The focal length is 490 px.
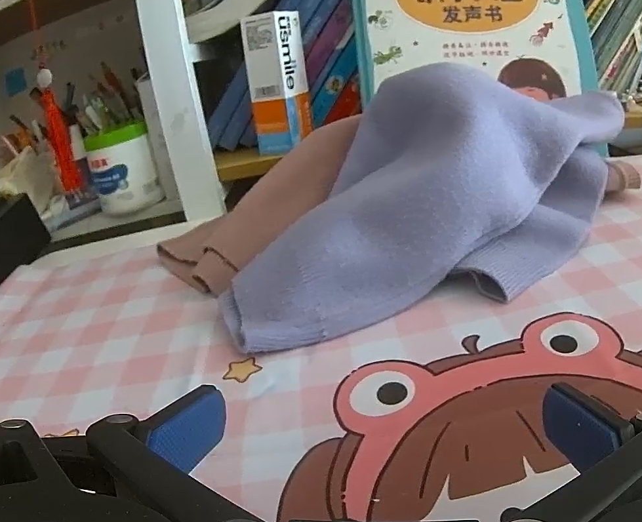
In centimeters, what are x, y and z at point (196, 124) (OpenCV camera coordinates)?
(-12.3, -13.2, 45.5)

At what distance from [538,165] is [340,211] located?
0.439 feet

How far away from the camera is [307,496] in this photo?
16.9 centimetres

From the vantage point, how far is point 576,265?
0.276 metres

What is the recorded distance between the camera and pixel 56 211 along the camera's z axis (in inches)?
22.95

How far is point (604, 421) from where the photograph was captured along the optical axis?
0.299 ft

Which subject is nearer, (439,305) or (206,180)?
(439,305)

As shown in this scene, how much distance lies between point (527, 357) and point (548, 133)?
0.529ft

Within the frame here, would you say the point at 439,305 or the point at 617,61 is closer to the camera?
the point at 439,305

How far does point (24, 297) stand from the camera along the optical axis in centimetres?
39.8

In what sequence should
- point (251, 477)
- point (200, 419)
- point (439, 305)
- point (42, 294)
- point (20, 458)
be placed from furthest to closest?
1. point (42, 294)
2. point (439, 305)
3. point (251, 477)
4. point (200, 419)
5. point (20, 458)

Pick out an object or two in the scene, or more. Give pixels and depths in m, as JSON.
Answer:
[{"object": "crumpled lilac sweater", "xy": [437, 203], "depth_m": 0.269}, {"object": "pink checked tablecloth", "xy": [89, 315], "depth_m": 0.341}, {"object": "dusty-pink garment", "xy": [279, 210], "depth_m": 0.351}]

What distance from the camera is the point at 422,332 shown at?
249mm

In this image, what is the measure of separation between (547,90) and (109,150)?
18.88 inches

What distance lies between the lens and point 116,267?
0.415 metres

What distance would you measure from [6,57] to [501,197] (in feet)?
2.789

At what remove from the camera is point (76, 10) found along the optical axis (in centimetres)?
64.2

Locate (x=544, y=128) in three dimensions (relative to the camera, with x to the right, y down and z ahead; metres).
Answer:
(0.145, -0.089, 0.292)
